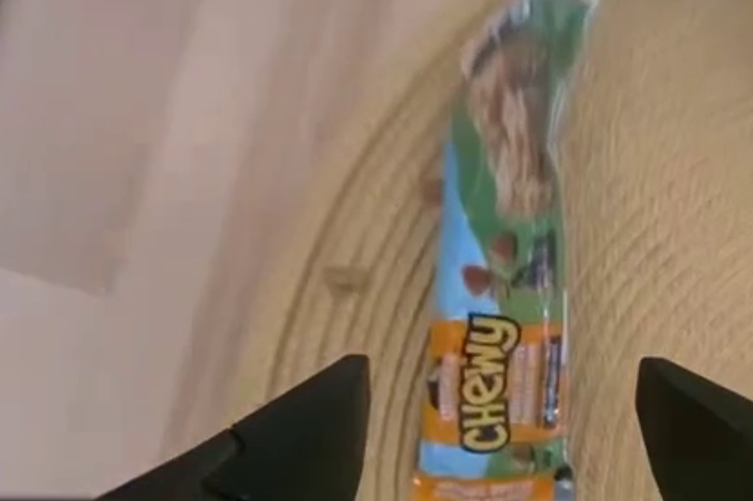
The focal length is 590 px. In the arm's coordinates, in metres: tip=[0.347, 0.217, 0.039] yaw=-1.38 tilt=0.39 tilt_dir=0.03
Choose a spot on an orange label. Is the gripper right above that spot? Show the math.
Orange label: at (493, 389)
Spot straight below the gripper: (487, 375)
Gap right in the picture ≈ 0.001 m
Gap up in the picture ≈ -0.004 m
Picture right, in the arm's axes = (cos(yaw), sin(yaw)) = (cos(-1.38), sin(-1.38)) = (0.190, -0.982)
Picture up, in the arm's axes = (-sin(yaw), cos(yaw)) = (0.982, 0.190)
Move = gap right * picture right + gap up * picture up = 0.001 * (0.190, -0.982) + (-0.004) * (0.982, 0.190) = (-0.004, -0.002) m
New position = tip + move = (0.347, 0.217) + (-0.004, -0.002) = (0.343, 0.215) m
Length of the move = sqrt((-0.004)^2 + (-0.002)^2) = 0.004 m
Lined up (within 0.02 m)? 0.004 < 0.02, so yes
